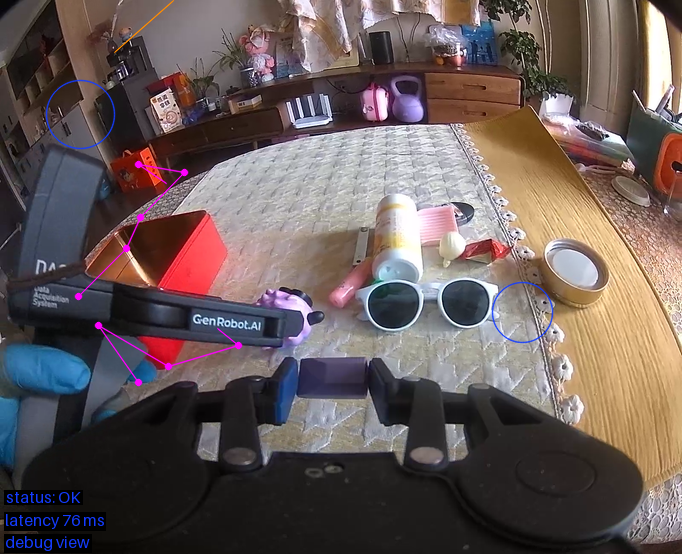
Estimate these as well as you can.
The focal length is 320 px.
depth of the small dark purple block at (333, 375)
5.2in or so.
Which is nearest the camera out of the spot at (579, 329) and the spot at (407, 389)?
The spot at (407, 389).
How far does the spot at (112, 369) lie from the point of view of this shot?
5.1in or so.
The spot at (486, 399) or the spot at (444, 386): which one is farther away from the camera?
I think the spot at (444, 386).
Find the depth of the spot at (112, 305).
4.4in from the camera.
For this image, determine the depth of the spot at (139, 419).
Estimated at 2.6in.
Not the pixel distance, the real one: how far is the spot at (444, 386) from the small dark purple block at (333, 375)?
roughly 4.8in
